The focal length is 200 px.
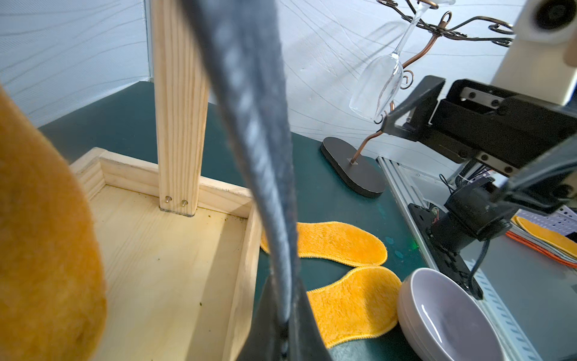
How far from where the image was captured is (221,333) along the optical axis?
0.209m

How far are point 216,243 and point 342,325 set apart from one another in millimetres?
187

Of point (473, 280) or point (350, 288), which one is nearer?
point (350, 288)

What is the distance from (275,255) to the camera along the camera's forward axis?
0.218 ft

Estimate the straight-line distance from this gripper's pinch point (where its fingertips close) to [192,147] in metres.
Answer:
0.187

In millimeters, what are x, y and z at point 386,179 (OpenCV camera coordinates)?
(289, 15, 582)

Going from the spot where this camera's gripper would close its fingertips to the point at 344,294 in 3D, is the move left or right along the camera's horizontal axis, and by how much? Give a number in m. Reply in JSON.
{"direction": "right", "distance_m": 0.081}

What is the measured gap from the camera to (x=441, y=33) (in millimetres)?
359

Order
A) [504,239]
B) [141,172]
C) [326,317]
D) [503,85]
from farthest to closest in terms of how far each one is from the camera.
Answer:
[504,239]
[141,172]
[326,317]
[503,85]

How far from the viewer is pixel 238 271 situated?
253mm

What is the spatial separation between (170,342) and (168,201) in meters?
0.152

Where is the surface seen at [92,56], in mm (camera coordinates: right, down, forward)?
(-373, -212, 390)

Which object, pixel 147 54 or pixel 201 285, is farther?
pixel 147 54

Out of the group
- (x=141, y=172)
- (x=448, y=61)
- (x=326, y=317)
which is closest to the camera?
(x=326, y=317)

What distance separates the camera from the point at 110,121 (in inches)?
15.10

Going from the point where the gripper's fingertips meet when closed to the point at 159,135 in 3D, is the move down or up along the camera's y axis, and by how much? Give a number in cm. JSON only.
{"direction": "up", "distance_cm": 8.9}

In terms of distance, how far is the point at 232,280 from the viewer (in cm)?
24.9

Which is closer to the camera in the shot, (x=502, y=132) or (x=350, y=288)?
(x=502, y=132)

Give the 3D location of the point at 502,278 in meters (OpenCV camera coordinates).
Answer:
(0.456, 0.205, 0.424)

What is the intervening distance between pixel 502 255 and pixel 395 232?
0.305m

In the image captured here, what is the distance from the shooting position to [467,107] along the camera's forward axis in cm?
21.0

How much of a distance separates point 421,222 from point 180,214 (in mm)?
496

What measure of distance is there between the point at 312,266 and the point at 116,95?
0.529 metres

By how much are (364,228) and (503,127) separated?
26.1cm

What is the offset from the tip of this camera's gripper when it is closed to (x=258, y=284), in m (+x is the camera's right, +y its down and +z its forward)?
(-0.035, 0.083, 0.166)

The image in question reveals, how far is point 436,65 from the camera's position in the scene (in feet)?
1.692

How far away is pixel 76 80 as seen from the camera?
1.225 ft
